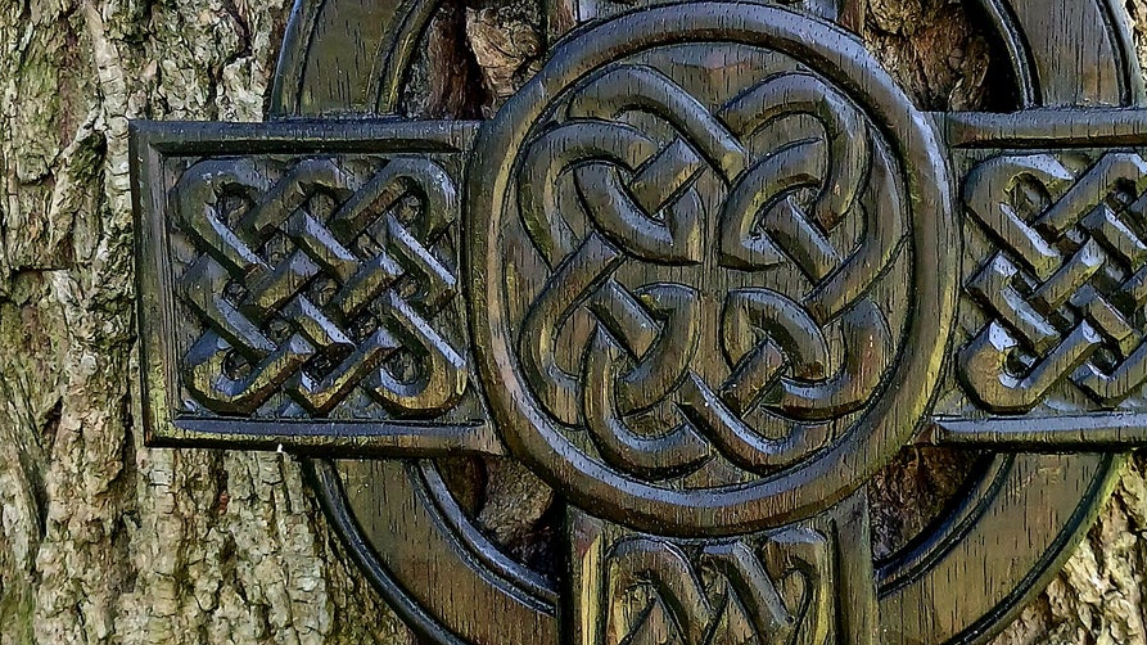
**gripper aperture needed for the central circular medallion? [inches]**
About 4.5 in

**How far back from the lens is the central circular medallion? [inches]**
About 24.6 in

**How far back from the lens is the horizontal cross arm at (306, 287)? [inches]**
About 24.9 in

